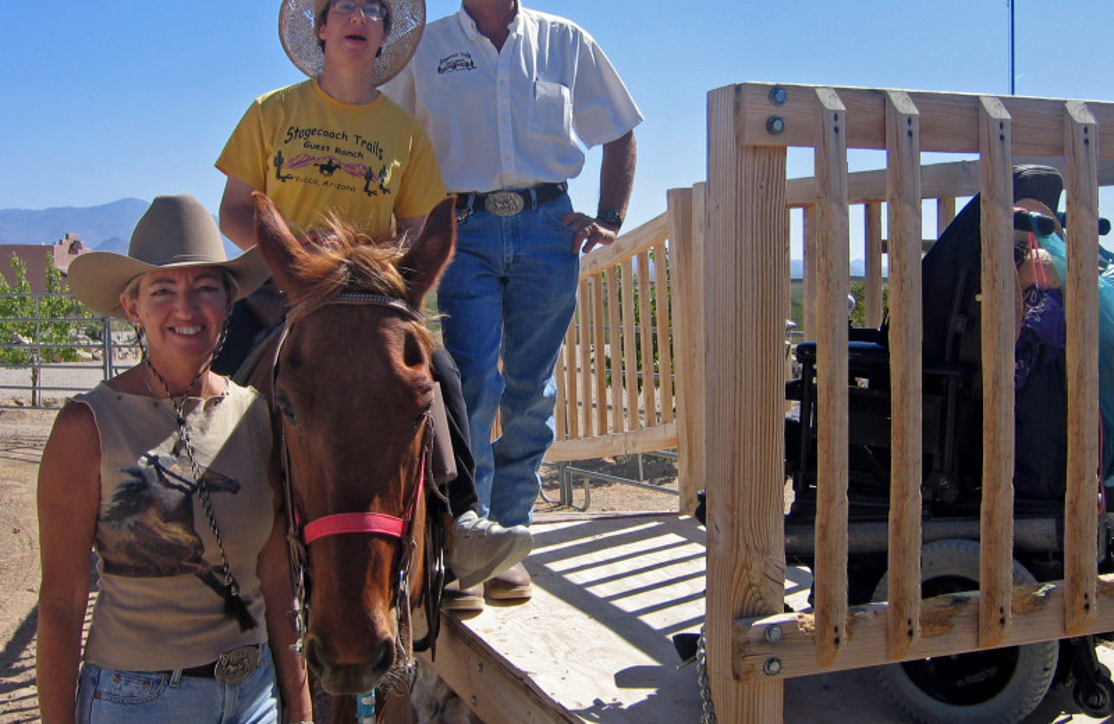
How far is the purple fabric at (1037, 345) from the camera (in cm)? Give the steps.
Endpoints: (1031, 287), (1025, 387)
Physical size ~ 28.4 cm
Apparent size = sqrt((1031 - 1025)**2 + (387 - 287)**2) = 100 px
Focal length ~ 870 px
Depth = focal length * physical size / apparent size = 870 * 28.4 / 100 = 247.1 cm
